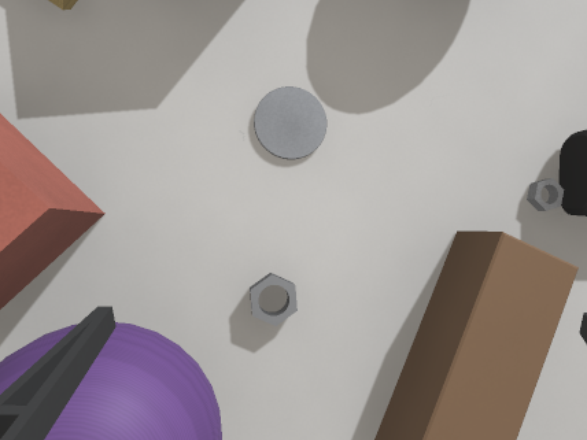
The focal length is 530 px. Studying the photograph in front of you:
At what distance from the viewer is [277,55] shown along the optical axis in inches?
6.28

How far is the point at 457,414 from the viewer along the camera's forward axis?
133 mm

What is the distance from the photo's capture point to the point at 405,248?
16.3cm

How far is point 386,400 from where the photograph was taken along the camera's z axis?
0.162 metres

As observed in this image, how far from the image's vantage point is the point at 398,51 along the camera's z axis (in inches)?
6.45

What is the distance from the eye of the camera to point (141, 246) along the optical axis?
15.5cm
